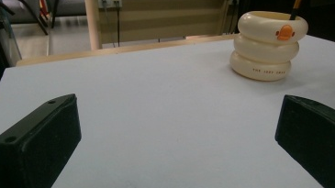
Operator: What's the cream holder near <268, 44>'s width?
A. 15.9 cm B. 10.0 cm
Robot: B
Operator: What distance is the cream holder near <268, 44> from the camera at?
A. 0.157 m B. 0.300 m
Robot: B
